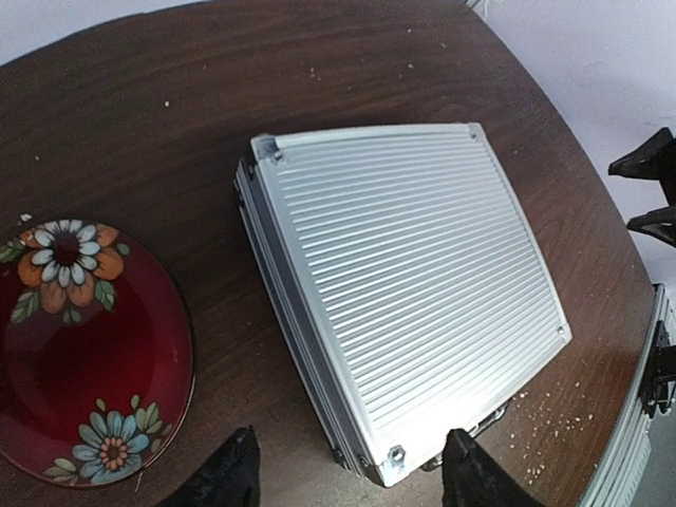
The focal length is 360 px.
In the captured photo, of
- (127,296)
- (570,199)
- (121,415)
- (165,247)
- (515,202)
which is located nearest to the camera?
(121,415)

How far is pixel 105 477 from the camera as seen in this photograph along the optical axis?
0.455 feet

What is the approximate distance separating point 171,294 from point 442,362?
15.9 centimetres

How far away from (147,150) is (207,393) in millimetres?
173

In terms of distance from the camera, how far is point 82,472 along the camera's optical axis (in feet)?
0.44

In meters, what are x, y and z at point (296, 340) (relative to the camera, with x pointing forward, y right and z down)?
(0.205, -0.030, 0.045)

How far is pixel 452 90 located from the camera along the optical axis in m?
0.39

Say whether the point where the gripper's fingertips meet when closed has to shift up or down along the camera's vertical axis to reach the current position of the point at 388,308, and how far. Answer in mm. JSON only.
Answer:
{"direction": "up", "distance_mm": 29}

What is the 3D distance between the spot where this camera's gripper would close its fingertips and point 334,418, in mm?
101

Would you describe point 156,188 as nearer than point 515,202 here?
Yes

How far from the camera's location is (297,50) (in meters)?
0.31

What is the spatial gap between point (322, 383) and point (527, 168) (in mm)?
382

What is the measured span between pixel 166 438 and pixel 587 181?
0.65 metres

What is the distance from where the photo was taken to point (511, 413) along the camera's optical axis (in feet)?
0.93

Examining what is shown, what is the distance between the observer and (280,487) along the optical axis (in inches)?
7.56

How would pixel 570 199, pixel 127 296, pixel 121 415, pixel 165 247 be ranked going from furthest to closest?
1. pixel 570 199
2. pixel 165 247
3. pixel 127 296
4. pixel 121 415

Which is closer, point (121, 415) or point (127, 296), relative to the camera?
point (121, 415)

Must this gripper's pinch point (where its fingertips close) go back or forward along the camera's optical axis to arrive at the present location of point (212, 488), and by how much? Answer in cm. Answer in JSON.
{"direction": "back", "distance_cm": 3.2}

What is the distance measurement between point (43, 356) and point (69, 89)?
20.9cm

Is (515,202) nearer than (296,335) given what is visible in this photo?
No

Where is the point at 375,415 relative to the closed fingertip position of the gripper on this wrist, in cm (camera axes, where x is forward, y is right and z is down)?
(7.5, 1.3, 2.3)

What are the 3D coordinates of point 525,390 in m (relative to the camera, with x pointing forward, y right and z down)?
(0.297, 0.171, 0.121)

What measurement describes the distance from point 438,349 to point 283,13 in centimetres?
37.0

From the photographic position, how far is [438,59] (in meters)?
0.41

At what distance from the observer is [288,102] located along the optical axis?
11.20 inches

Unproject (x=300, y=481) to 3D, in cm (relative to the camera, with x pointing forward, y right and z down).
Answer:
(19.8, -3.0, 13.9)

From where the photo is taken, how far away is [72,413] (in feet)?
0.49
